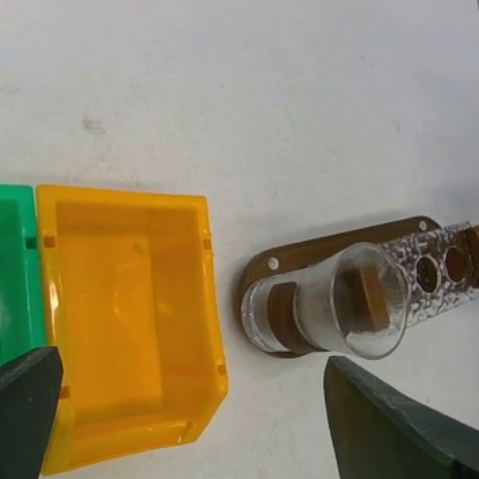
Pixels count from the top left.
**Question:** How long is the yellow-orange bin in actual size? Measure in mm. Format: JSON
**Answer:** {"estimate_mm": 177}

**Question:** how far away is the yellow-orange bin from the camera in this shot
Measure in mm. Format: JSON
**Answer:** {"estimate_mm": 421}

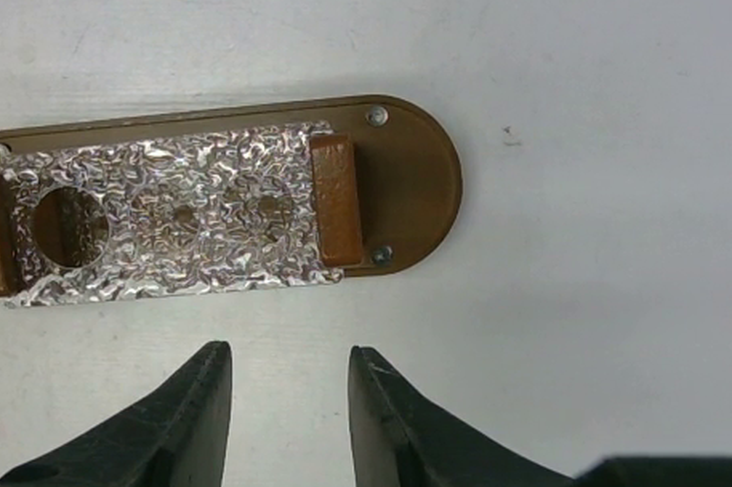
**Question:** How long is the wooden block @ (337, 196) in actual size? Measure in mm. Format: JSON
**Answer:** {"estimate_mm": 57}

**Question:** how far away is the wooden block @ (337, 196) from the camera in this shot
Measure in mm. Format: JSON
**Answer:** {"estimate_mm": 277}

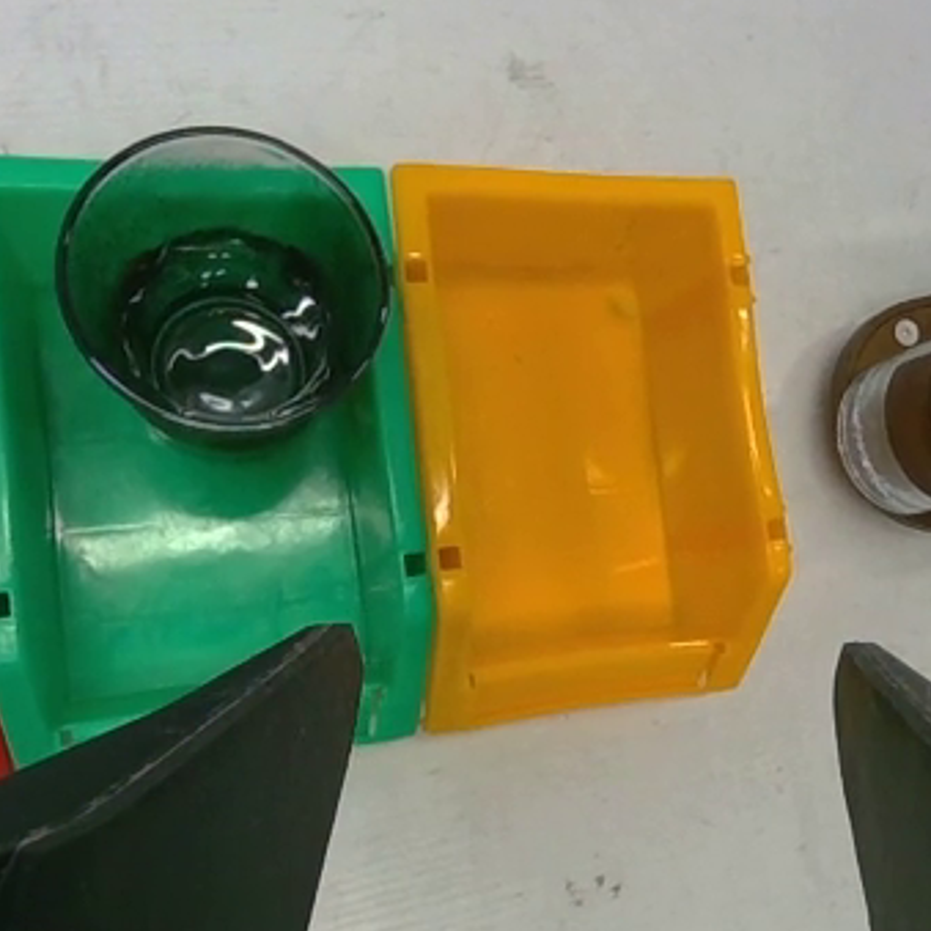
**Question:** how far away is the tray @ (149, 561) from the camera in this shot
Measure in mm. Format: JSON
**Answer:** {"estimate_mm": 366}

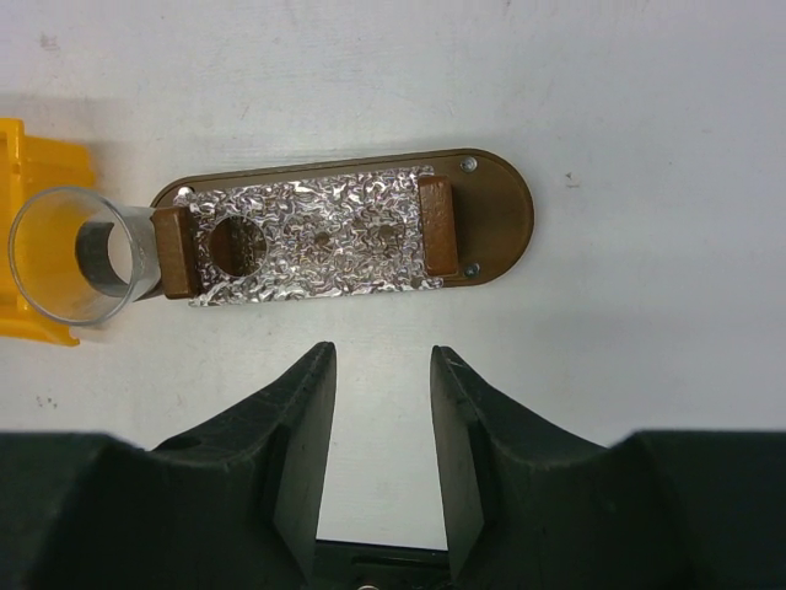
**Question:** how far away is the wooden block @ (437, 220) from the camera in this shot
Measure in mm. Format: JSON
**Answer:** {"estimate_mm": 280}

